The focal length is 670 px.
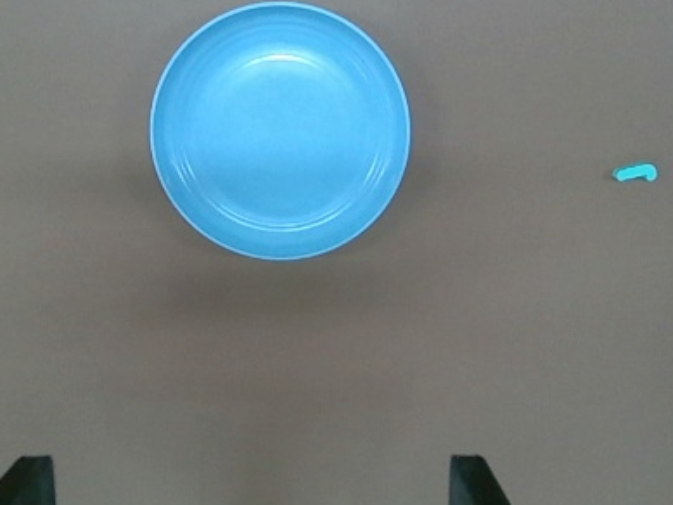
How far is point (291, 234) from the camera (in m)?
0.54

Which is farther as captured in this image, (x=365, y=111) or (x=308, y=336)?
(x=308, y=336)

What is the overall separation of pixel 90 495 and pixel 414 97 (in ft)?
1.52

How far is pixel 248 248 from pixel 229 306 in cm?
6.7

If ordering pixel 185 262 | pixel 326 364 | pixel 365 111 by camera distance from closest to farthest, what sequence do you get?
pixel 365 111, pixel 185 262, pixel 326 364

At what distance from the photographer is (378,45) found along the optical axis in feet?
1.68

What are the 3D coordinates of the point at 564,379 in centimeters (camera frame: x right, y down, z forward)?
(20.4, 11.3, 62.1)

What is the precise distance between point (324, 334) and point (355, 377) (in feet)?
0.17

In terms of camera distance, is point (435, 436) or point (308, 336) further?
point (435, 436)

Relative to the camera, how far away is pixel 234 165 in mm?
528

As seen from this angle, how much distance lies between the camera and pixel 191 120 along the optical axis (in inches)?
20.11

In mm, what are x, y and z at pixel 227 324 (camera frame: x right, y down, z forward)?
(-94, 61, 577)

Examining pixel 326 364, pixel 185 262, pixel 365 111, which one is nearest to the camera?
pixel 365 111

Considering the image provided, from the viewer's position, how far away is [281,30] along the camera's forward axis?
0.50 meters

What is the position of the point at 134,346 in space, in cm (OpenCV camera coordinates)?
(-17.6, 8.1, 57.7)

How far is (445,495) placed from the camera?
2.138 ft

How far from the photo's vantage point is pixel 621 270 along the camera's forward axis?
1.934 ft

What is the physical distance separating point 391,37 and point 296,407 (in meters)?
0.33

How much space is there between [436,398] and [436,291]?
104 millimetres

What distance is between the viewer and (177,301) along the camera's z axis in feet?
1.86

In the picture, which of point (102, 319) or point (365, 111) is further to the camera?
point (102, 319)

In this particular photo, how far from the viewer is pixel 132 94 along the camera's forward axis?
506 mm

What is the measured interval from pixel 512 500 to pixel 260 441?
0.25 m
